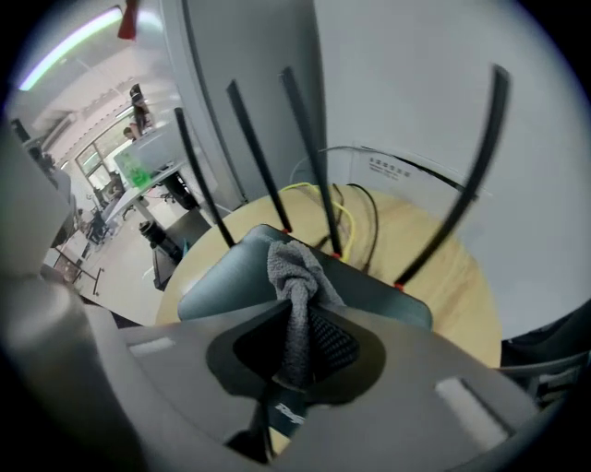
Guess how far the spot at pixel (259, 323) is from the lens. Report lengths in centimeters. Format: JSON Answer: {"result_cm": 6.5}
Please report the distance between the lens and the grey cloth @ (294, 270). Report lengths in centimeters. Format: JSON Answer: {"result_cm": 11.0}
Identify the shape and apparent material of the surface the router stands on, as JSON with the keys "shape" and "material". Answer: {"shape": "round", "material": "light wood"}
Work out how far the router @ (229, 276) is from the camera's viewpoint. Report lengths in centimeters. Format: JSON Answer: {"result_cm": 15.5}
What distance is there between the router @ (229, 276) and the grey cloth @ (294, 270)? Report lengths in centimeters. Format: JSON Answer: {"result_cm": 9.5}
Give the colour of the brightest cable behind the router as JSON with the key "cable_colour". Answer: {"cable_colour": "yellow"}
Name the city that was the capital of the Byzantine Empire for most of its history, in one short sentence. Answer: Constantinople was the capital of the Byzantine Empire for most of its history.
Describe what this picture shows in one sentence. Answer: A gripper holds a grey cloth over a dark router with four upright antennas on a round wooden table, with an office-like room in the background.
